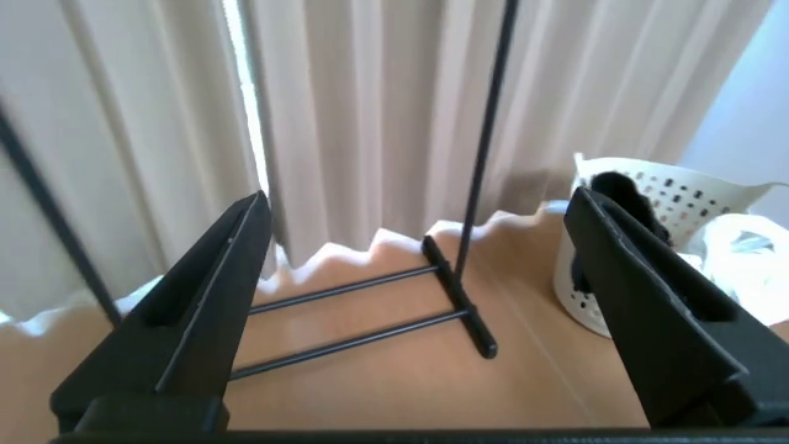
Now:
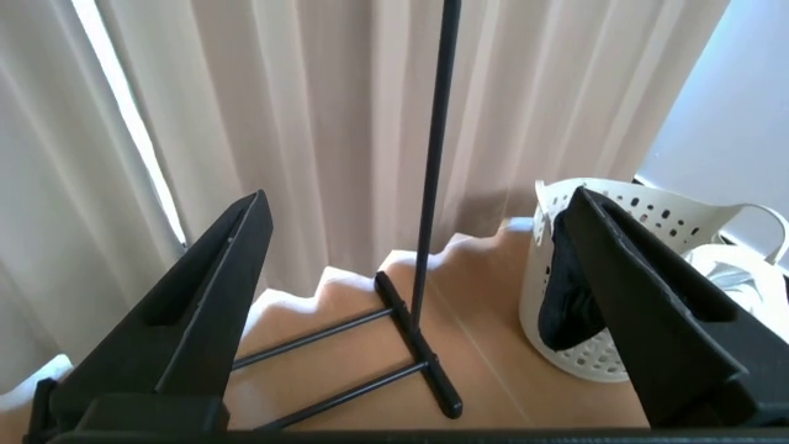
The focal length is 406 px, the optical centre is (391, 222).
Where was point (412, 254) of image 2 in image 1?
[457, 225]
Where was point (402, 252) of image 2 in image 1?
[448, 222]
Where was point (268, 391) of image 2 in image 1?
[327, 322]
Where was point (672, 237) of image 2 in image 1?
[702, 217]
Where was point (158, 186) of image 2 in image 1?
[259, 133]
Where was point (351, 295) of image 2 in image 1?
[401, 254]
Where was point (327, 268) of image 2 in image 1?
[380, 230]
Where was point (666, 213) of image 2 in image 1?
[698, 194]
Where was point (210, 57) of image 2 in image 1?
[312, 28]
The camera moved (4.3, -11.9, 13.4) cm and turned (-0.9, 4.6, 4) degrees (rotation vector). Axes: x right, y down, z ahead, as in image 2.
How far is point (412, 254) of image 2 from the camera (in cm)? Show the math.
Match in image 1: (457, 225)
Lens distortion: small
Corrected for the turn = (457, 225) rotated by (0.9, -4.6, -4) degrees = (424, 215)
Shift in y = 215 - 254 = -39 px
Pixels from centre = 215 - 222 = -7 px
Depth = (focal length * move down - pixels from centre * move ahead) / shift = (406 * (-11.9) - (-7) * 13.4) / (-39) = (-4831.4 - (-93.8)) / (-39) = -4737.6 / (-39) = 121.5 cm
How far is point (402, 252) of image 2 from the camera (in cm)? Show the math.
Match in image 1: (448, 222)
Lens distortion: small
Corrected for the turn = (448, 222) rotated by (0.9, -4.6, -4) degrees = (415, 213)
Shift in y = 213 - 252 = -39 px
Pixels from centre = 213 - 222 = -9 px
Depth = (focal length * move down - pixels from centre * move ahead) / shift = (406 * (-11.9) - (-9) * 13.4) / (-39) = (-4831.4 - (-120.6)) / (-39) = -4710.8 / (-39) = 120.8 cm
